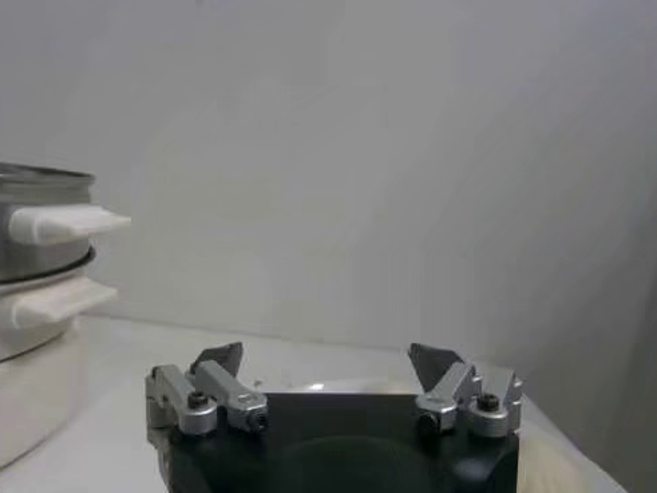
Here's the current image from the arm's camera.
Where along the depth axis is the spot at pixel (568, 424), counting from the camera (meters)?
Around 0.698 meters
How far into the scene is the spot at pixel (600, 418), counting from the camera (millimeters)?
Around 697 millimeters
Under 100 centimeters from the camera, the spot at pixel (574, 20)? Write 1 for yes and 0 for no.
1
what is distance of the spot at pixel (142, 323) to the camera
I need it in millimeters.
Around 660 millimeters
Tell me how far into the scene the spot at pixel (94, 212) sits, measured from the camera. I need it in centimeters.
Around 33.5 centimeters
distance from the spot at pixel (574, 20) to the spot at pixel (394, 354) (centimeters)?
Around 52.3 centimeters
